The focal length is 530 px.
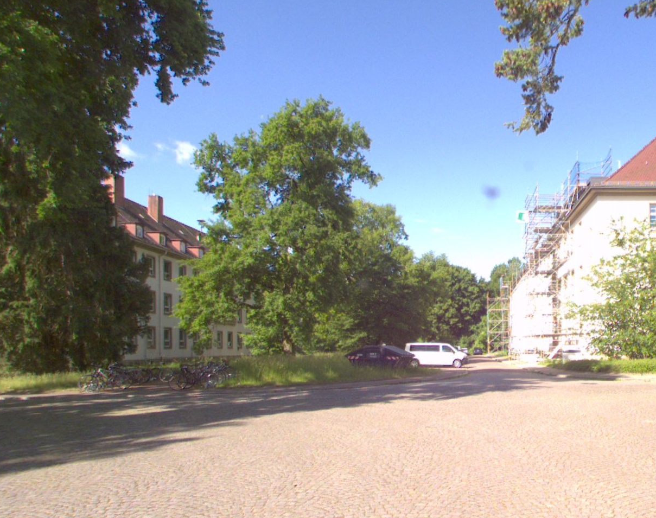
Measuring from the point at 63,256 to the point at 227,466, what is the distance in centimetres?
2720

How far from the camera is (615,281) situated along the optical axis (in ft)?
85.5

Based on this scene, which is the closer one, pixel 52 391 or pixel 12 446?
pixel 12 446

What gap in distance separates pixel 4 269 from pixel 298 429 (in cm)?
2909

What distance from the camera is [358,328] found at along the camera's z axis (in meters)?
61.9

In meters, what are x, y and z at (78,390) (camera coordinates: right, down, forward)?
(-9.71, 5.52, 24.92)

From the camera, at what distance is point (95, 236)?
32.3 m

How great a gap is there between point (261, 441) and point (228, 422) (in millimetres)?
3114

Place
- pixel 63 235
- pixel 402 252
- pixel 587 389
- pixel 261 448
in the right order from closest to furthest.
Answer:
pixel 261 448, pixel 587 389, pixel 63 235, pixel 402 252

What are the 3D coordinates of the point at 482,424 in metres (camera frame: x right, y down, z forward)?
(2.98, 3.15, 9.64)

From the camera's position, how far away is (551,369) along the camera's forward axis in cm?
3215

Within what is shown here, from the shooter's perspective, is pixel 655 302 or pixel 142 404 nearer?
pixel 142 404

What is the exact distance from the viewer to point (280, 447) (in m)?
8.57

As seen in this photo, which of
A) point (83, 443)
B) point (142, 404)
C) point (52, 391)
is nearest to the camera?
point (83, 443)

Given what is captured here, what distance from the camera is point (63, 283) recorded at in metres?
30.6

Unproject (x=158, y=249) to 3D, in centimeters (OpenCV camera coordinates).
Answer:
(-1570, -54, 6044)

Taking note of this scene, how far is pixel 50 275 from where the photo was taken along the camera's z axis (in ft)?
114

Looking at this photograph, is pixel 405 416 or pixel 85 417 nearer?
pixel 405 416

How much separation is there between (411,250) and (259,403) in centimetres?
5526

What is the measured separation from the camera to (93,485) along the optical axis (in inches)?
277

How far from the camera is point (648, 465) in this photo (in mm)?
5475

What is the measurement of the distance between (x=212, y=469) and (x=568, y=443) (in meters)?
5.10

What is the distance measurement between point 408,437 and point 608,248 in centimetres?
2962
